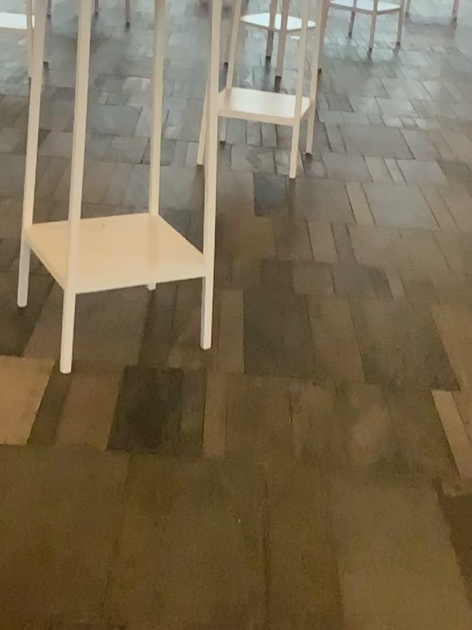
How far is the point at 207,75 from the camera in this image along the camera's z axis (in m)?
2.99

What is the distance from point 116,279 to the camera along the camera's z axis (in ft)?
9.58

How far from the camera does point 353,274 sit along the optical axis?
388 cm

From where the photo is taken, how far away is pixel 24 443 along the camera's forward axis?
8.92ft

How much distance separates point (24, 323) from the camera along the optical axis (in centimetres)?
330

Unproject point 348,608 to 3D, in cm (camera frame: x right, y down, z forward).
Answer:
(24, 63, 226)

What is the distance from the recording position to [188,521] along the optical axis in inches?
97.6

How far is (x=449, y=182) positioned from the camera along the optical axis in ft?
16.1

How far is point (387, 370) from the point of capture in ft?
10.6

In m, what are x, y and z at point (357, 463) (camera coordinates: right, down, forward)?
(0.32, 0.39, 2.75)

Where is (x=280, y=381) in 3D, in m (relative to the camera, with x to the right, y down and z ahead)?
(0.13, 0.20, 3.11)

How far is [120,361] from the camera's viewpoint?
313cm
